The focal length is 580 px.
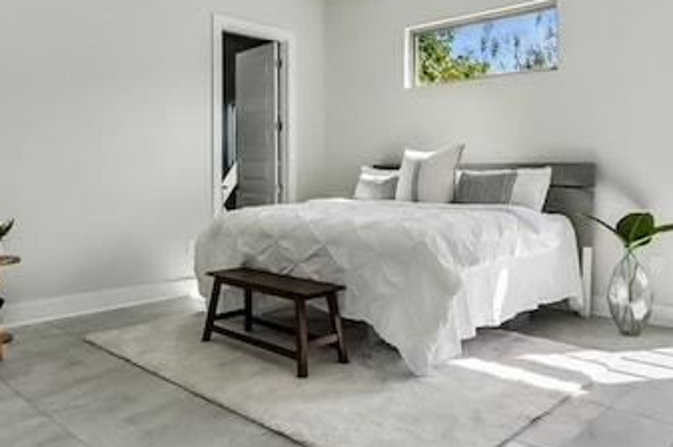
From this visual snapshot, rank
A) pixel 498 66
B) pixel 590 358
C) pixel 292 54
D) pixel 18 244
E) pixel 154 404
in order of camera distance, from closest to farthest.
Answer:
pixel 154 404 → pixel 590 358 → pixel 18 244 → pixel 498 66 → pixel 292 54

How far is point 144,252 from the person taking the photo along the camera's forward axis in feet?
15.7

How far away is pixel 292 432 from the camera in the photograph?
8.04 ft

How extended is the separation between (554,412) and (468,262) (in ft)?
2.82

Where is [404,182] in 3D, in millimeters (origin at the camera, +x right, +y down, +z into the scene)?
(554, -346, 4725)

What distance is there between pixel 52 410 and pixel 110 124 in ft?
8.05

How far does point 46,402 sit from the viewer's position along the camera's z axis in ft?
9.20

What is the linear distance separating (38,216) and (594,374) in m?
3.71

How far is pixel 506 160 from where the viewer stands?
4.78 meters

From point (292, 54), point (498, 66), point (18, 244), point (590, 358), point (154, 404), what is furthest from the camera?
point (292, 54)

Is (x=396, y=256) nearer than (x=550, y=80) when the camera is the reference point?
Yes

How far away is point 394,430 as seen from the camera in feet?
8.07

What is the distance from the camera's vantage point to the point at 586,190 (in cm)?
425

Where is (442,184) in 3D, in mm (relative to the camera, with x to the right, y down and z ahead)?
(817, -312, 4470)

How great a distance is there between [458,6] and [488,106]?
37.3 inches

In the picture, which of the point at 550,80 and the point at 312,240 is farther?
the point at 550,80

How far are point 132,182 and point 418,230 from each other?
2.63 m

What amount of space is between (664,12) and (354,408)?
132 inches

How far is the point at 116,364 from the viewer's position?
10.9 ft

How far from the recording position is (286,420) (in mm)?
2560

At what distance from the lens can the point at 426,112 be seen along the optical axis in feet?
17.4

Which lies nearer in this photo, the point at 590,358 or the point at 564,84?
the point at 590,358

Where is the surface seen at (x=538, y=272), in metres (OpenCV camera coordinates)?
(1.31, 0.31, 3.82)
